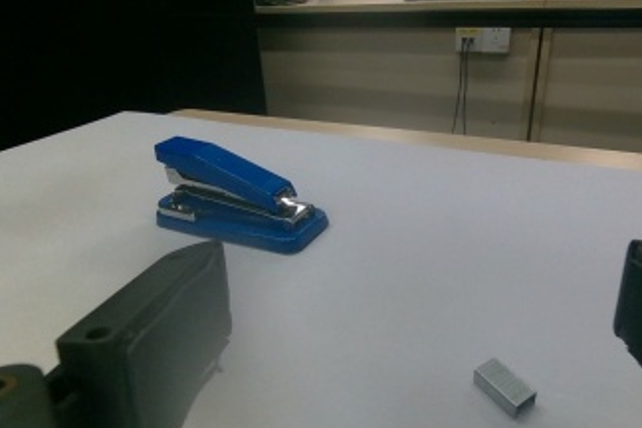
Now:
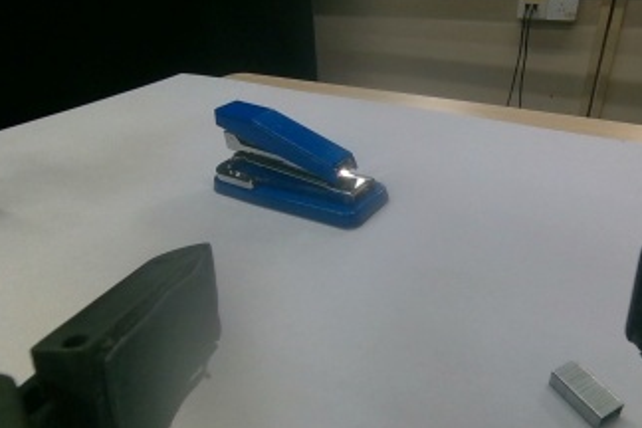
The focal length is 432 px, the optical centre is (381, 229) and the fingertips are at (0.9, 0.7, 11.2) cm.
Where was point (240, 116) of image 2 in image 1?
[181, 151]
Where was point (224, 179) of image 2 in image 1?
[167, 213]
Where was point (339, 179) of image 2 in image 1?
[280, 207]
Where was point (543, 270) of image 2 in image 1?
[472, 280]
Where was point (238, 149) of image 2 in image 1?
[180, 183]
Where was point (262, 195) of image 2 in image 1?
[205, 226]
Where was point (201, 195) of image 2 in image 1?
[143, 229]
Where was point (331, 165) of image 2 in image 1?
[271, 194]
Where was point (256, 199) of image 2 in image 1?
[199, 230]
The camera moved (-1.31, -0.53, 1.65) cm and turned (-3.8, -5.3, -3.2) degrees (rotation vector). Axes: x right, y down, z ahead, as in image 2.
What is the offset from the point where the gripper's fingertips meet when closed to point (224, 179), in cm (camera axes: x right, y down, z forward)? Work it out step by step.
Match in image 1: (167, 213)
Lens distortion: small
With the camera's turn undone = (167, 213) rotated by (3.8, 5.3, 3.2) degrees = (216, 175)
Parallax in x = 216 - 224 = -8 px, too small to triangulate
Estimated depth ≈ 31.8 cm
Right of the camera = (x - centre x) × depth / focal length = (224 - 381) × 31.8 / 432 = -11.6 cm
Down from the camera = (y - centre y) × depth / focal length = (179 - 229) × 31.8 / 432 = -3.7 cm
Offset = (right, down, depth) - fingertips = (-11.6, -3.7, 31.8) - (0.9, 0.7, 11.2) = (-12.5, -4.4, 20.6) cm
Between the fingers? no
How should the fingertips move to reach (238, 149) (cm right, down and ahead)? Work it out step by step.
Match in image 1: (180, 183)
Lens distortion: small
With the camera's turn undone = (180, 183) rotated by (3.8, 5.3, 3.2) degrees = (229, 146)
Parallax in x = 229 - 238 = -9 px, too small to triangulate
Estimated depth ≈ 32.4 cm
Right of the camera = (x - centre x) × depth / focal length = (238 - 381) × 32.4 / 432 = -10.7 cm
Down from the camera = (y - centre y) × depth / focal length = (149 - 229) × 32.4 / 432 = -6.0 cm
Offset = (right, down, depth) - fingertips = (-10.7, -6.0, 32.4) - (0.9, 0.7, 11.2) = (-11.6, -6.7, 21.2) cm
Between the fingers? no
